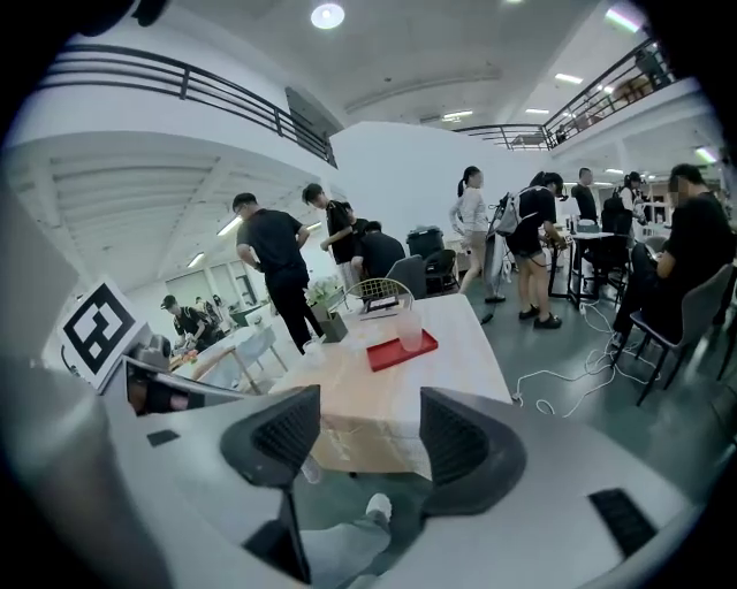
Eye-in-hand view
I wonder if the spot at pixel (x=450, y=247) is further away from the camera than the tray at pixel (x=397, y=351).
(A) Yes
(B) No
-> (A) Yes
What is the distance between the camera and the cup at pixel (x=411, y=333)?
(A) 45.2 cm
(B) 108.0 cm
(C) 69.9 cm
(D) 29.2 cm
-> (A) 45.2 cm
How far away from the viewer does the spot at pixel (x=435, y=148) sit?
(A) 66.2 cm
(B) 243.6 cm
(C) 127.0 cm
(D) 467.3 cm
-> (B) 243.6 cm
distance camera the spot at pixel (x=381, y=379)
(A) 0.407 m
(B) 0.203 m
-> (A) 0.407 m
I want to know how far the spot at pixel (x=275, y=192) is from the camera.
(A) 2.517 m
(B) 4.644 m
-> (A) 2.517 m
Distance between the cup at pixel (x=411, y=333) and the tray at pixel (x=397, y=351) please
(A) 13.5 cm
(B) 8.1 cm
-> (B) 8.1 cm
